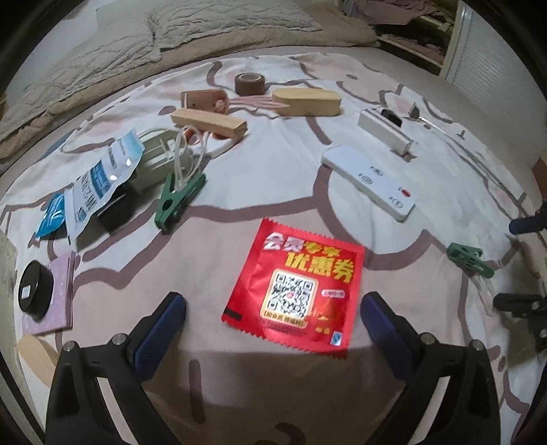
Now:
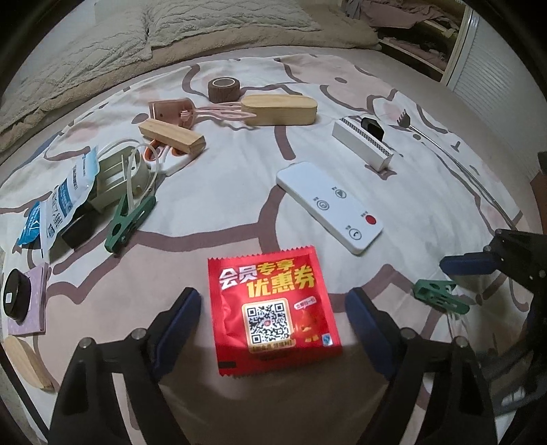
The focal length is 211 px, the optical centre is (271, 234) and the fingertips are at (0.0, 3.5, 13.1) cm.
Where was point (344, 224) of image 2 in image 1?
[387, 195]
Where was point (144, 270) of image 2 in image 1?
[202, 243]
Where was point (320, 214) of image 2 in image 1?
[367, 187]
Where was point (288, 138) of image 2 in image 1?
[320, 126]
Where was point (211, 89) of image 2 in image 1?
[239, 83]
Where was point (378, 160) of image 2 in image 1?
[402, 145]
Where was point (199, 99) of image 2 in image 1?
[228, 92]
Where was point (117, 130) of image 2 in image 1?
[145, 122]
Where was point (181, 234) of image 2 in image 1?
[239, 207]
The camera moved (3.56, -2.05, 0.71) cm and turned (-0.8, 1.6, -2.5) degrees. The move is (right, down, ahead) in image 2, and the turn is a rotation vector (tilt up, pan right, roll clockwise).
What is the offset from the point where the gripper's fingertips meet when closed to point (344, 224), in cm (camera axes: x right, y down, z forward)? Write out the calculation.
Match in image 1: (387, 195)
Lens distortion: too large to triangulate
Depth by eye: about 13.2 cm
Right of the camera: about 4.8 cm
Down from the camera: about -0.7 cm
Offset = (right, down, depth) - fingertips = (4.8, -0.7, 13.2) - (0.0, 3.5, 13.1) = (4.8, -4.2, 0.1) cm
Would the fingertips close on that exact spot? no
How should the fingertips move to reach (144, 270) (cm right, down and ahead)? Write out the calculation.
Match in image 1: (202, 243)
Lens distortion: too large to triangulate
Depth by eye: about 11.4 cm
Right of the camera: about -8.0 cm
Down from the camera: about 2.3 cm
Offset = (right, down, depth) - fingertips = (-8.0, 2.3, 11.4) - (0.0, 3.5, 13.1) = (-8.0, -1.2, -1.7) cm
Would the fingertips close on that exact spot? no
